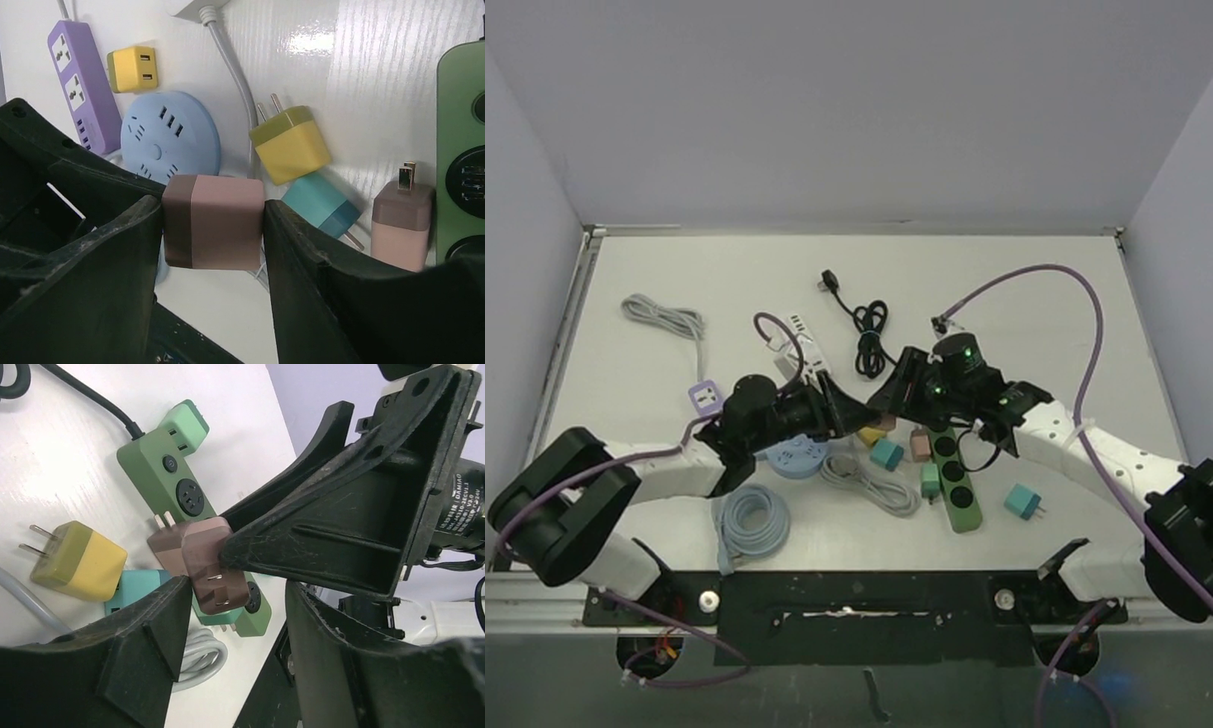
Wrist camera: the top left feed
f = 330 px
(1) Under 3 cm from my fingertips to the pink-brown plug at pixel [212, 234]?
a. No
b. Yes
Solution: b.
